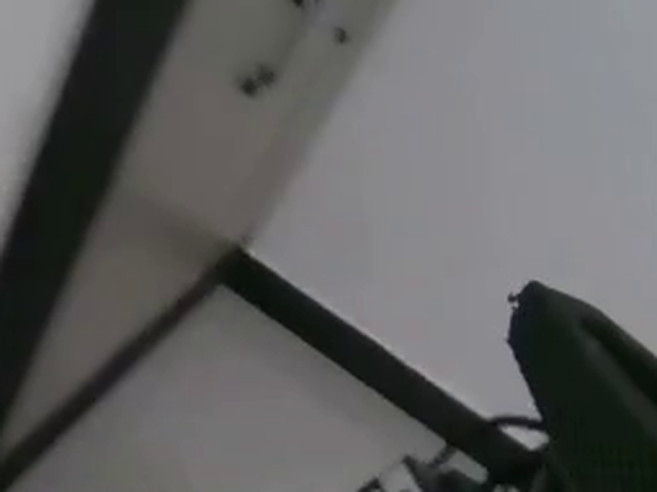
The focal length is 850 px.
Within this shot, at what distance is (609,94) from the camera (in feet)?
3.527

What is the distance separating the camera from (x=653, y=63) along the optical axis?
3.460 ft

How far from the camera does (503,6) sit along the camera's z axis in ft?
3.552

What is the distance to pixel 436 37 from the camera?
113.0 cm
